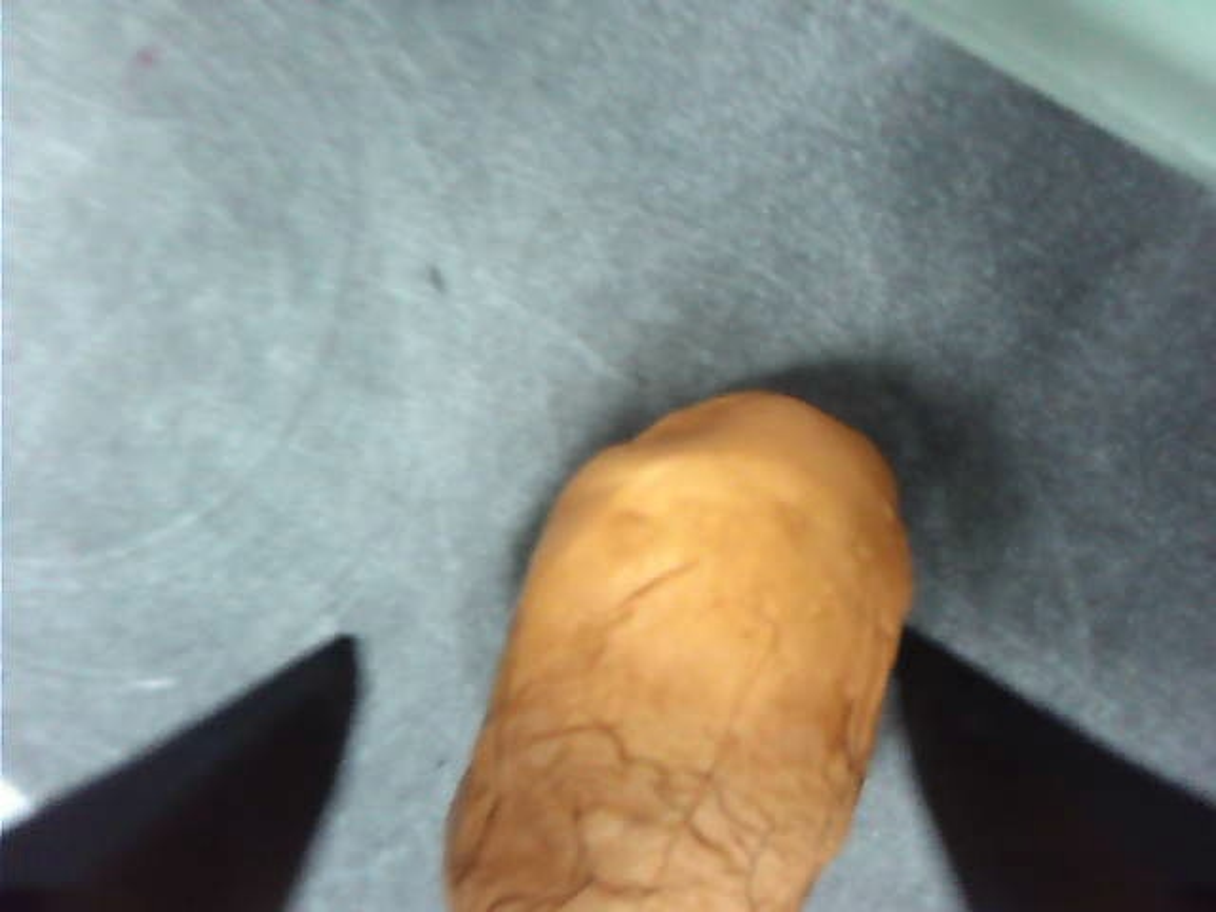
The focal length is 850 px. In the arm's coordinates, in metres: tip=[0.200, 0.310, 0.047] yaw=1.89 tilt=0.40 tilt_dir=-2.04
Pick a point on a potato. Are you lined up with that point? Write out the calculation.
Potato: at (673, 749)
Where the gripper would land: (629, 658)
Offset right in the image: about 0.011 m
Offset up in the image: about -0.003 m
Image right, in the arm's axes = (cos(yaw), sin(yaw)) = (cos(1.89), sin(1.89)) = (-0.314, 0.949)
Image up, in the arm's axes = (-sin(yaw), cos(yaw)) = (-0.949, -0.314)
Move = offset right * image right + offset up * image up = 0.011 * (-0.314, 0.949) + (-0.003) * (-0.949, -0.314) = (-0.001, 0.011) m
Goal = tip + move = (0.200, 0.310) + (-0.001, 0.011) = (0.199, 0.321) m
Distance to move = sqrt((-0.001)^2 + 0.011^2) = 0.011 m
Lined up (within 0.02 m)? 0.011 < 0.02, so yes
